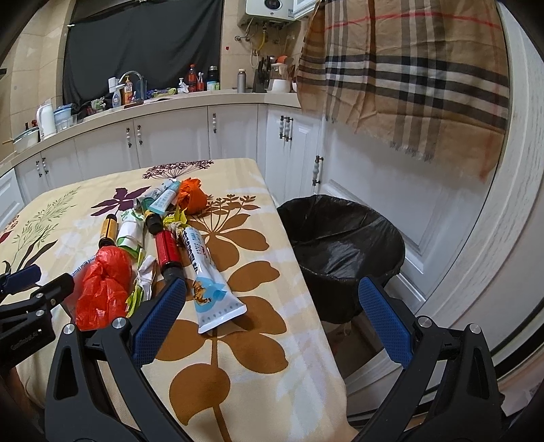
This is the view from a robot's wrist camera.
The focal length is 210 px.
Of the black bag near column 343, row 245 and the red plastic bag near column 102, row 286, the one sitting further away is the black bag.
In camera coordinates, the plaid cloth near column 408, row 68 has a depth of 0.26 meters.
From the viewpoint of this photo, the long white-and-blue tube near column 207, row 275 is 0.16 meters away.
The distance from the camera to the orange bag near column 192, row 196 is 0.27 meters.
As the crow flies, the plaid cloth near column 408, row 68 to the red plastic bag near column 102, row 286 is 0.55 meters.
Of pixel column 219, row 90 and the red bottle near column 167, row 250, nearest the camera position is the red bottle near column 167, row 250.
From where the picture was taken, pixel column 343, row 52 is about 0.41 meters away.
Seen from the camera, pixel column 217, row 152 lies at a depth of 1.18 meters.
